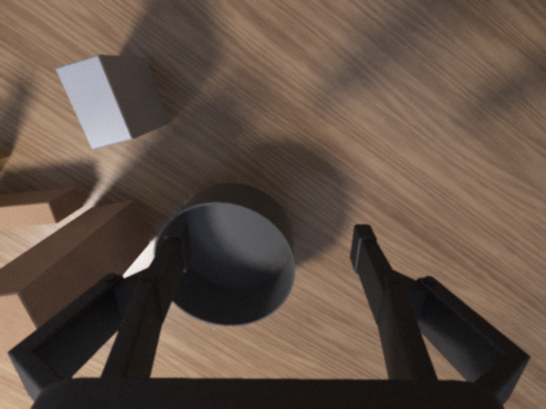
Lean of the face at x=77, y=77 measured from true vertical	90°
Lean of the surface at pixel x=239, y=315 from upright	3°
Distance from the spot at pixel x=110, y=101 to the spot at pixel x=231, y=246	14.7 cm
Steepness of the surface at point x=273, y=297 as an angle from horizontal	87°
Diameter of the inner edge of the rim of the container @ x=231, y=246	10.2 cm
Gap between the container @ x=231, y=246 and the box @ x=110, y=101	5.5 cm
